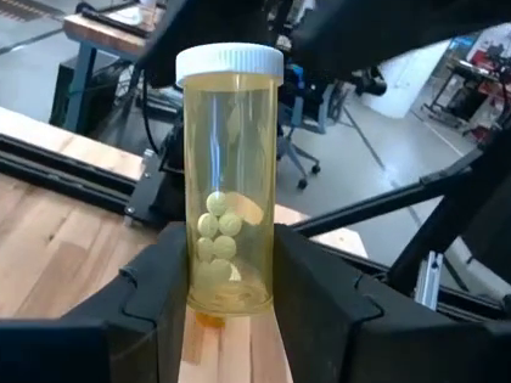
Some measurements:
To grasp the yellowish bottle located at (229,73), the gripper must open about 2.2 cm.
The yellowish bottle located at (229,73) is at a depth of 9.3 cm.
